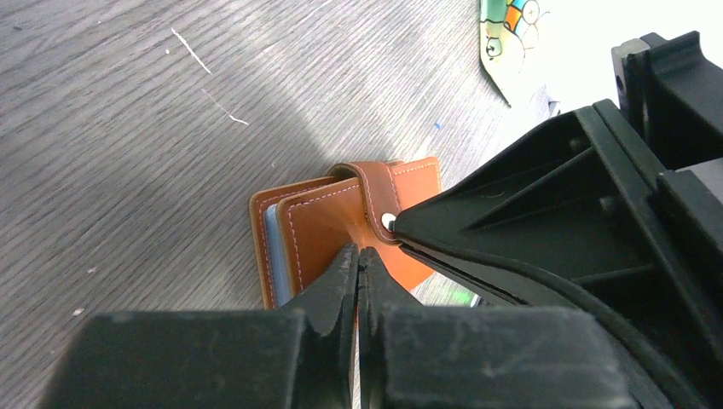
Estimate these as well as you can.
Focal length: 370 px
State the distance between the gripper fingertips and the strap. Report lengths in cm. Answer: 3.5cm
